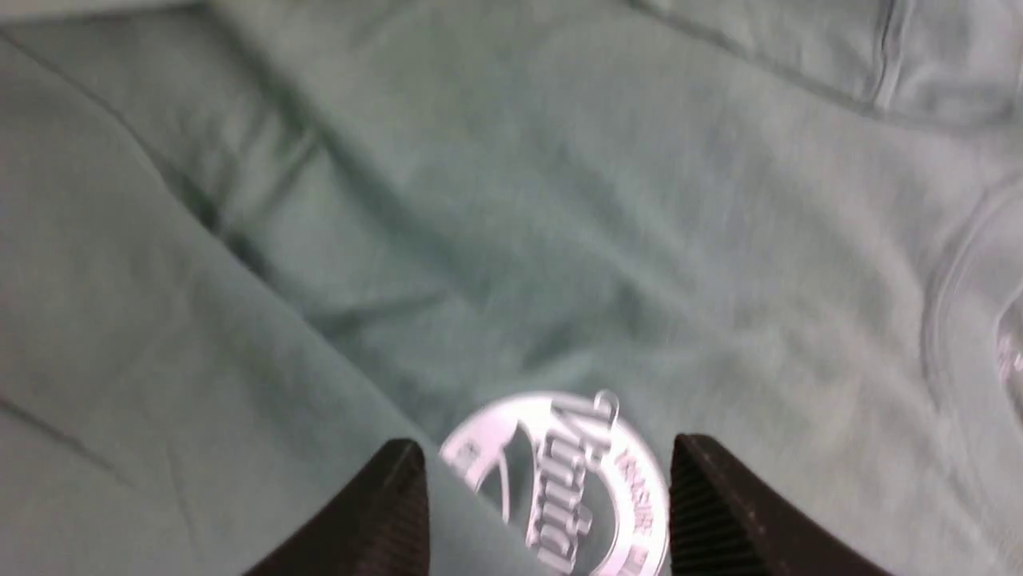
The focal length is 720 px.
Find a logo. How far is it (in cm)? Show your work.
Location: (545, 453)
Edges: (523, 533), (632, 428)
Size in pixels = sqrt((632 - 523)^2 + (533 - 428)^2) = 151 px
Real size ≈ 5.1 cm
Depth = focal length * real size / size in pixels = 720 * 5.1 / 151 = 24.3 cm
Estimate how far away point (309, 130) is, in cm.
26.5
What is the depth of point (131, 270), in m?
0.25
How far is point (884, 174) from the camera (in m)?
0.28
